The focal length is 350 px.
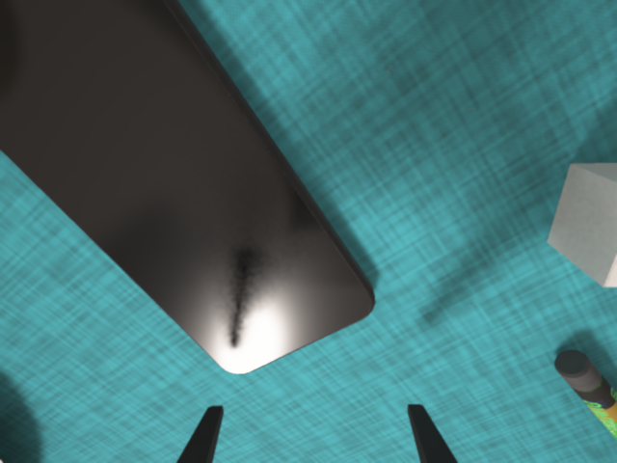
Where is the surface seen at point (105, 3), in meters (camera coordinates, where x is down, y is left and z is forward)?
(-0.060, 0.054, 0.091)

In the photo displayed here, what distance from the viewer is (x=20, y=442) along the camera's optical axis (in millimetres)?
190

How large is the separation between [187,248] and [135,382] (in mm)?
88

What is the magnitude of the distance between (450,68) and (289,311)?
0.10 m

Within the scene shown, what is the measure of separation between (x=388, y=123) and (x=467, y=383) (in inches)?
4.84

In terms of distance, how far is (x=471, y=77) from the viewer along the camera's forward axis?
0.10m

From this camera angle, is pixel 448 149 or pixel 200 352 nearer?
pixel 448 149

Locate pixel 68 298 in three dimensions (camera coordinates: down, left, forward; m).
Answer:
(0.028, 0.100, 0.145)

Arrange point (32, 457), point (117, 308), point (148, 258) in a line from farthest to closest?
point (32, 457), point (117, 308), point (148, 258)

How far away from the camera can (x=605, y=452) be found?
17.5 cm

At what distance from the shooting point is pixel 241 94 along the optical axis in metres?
0.10

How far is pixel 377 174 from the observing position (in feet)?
0.38

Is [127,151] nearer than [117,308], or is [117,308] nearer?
[127,151]

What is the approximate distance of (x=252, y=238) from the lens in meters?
0.12

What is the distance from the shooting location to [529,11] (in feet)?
0.31

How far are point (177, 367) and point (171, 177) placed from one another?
96mm

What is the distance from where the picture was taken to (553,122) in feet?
0.35
